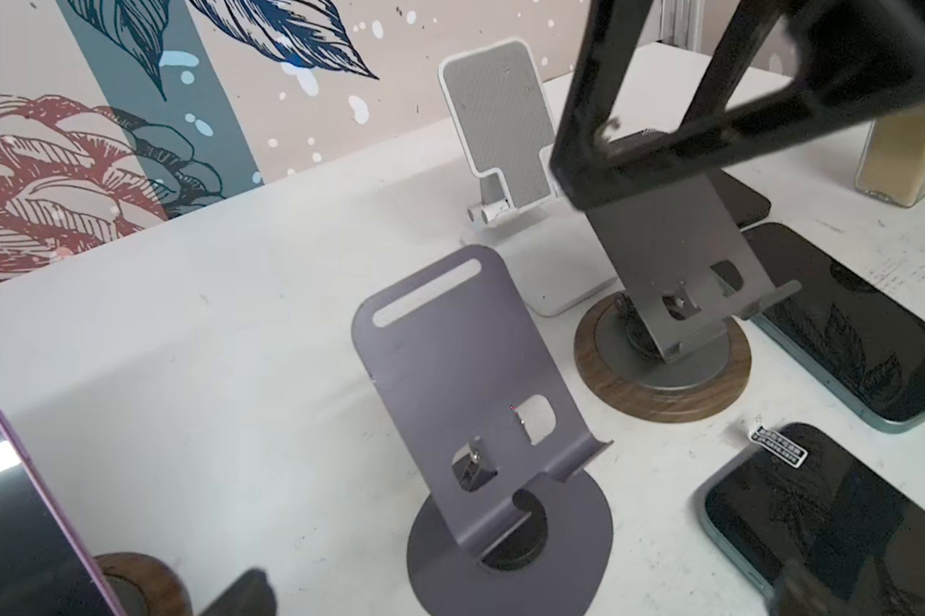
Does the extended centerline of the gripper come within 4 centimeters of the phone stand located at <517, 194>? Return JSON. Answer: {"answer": true}
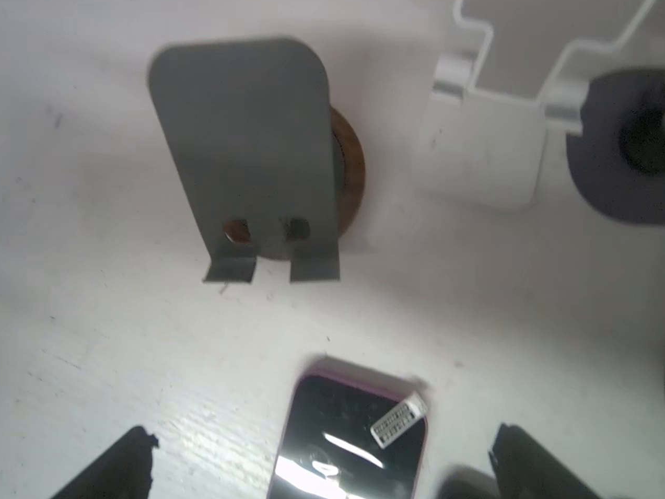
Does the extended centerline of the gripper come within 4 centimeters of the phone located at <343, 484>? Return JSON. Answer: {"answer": false}
